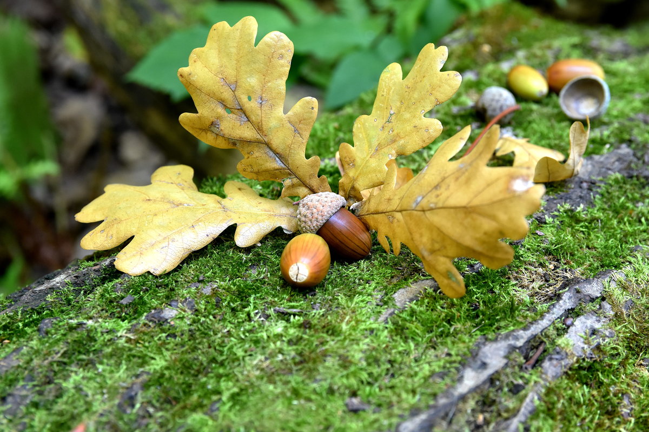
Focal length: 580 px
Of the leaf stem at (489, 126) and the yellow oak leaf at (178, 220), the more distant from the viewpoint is the leaf stem.
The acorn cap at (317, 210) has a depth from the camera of 0.177 m.
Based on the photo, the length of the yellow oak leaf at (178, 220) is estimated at 0.070 m.
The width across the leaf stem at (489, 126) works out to 0.002 m.
